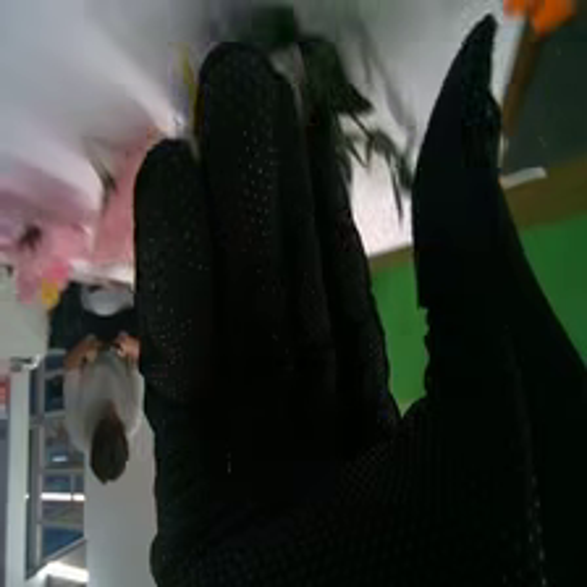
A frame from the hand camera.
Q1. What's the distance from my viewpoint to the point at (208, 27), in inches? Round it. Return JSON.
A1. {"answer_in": 4}

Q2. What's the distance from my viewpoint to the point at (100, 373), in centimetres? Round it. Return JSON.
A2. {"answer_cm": 169}

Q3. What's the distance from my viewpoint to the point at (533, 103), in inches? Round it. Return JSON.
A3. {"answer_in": 6}

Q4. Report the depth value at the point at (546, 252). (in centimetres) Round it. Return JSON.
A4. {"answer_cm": 32}

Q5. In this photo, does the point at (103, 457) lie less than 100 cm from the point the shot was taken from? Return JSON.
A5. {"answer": false}

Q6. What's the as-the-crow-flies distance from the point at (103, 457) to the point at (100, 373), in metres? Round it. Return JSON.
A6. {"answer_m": 0.30}

